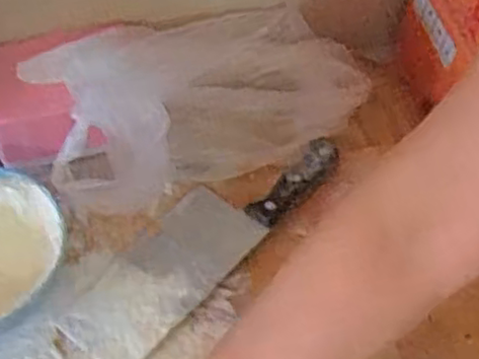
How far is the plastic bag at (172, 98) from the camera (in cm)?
64.4
